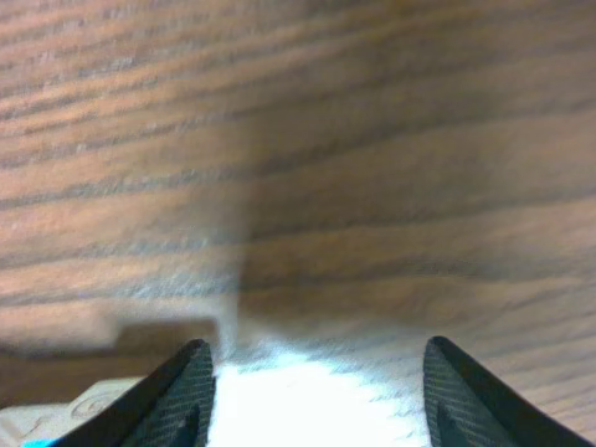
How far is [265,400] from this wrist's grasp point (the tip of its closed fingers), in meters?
0.032

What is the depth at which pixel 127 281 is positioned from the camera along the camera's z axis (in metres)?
0.119

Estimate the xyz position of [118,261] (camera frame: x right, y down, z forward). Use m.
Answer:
(-0.052, 0.011, 0.119)

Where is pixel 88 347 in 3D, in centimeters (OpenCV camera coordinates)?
(-6.2, 3.7, 12.1)

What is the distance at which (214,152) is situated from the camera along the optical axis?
0.115 m

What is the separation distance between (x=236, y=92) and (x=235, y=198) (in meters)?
0.030

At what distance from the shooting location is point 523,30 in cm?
10.7

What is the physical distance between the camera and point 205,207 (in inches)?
4.57

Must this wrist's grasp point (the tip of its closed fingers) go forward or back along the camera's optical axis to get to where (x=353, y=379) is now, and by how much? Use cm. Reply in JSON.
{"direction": "forward", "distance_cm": 2.1}

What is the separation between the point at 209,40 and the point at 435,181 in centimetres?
7.5

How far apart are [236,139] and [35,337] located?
8.4 centimetres

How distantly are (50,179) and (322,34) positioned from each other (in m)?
0.089

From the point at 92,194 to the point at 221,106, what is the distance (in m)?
0.046

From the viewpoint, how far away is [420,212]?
0.112m

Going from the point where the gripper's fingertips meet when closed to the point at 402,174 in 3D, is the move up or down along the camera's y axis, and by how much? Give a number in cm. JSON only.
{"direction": "up", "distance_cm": 4.8}

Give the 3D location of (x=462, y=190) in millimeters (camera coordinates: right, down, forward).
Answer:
(46, -9, 110)

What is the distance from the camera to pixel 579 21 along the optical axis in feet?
0.346

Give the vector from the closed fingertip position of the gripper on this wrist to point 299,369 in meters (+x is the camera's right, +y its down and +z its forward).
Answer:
(-0.003, 0.008, 0.022)

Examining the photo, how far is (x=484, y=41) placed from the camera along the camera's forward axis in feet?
0.353

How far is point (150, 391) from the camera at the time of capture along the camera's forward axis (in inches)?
2.81

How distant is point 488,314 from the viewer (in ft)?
0.366

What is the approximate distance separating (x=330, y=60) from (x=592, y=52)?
2.81 inches
